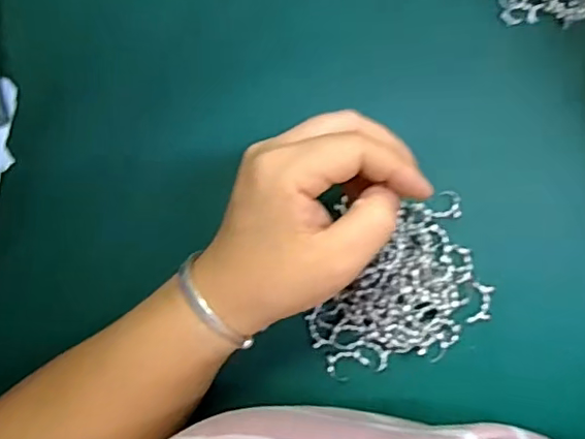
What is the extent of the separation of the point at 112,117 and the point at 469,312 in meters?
0.240

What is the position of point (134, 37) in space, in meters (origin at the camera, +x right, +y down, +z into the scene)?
(-0.101, -0.116, 0.347)

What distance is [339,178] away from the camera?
0.808ft

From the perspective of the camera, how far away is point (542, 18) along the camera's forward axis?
31.2cm

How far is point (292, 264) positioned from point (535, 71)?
18.4 centimetres

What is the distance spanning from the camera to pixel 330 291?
0.249 metres

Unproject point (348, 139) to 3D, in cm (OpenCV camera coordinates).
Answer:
(2.3, -3.5, 24.6)

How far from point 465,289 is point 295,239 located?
0.405ft

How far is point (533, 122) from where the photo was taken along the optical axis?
1.073 feet

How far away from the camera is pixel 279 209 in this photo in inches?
9.39

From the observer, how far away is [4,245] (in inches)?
14.11

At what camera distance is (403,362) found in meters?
0.324

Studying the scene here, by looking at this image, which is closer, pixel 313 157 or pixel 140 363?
pixel 313 157

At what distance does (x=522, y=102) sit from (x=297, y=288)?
0.176 m

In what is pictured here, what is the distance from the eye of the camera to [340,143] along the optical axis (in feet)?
0.801

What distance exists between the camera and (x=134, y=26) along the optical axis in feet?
1.134

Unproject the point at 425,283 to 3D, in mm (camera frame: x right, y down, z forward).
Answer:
(68, 32, 312)

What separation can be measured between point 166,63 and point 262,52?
0.203 ft
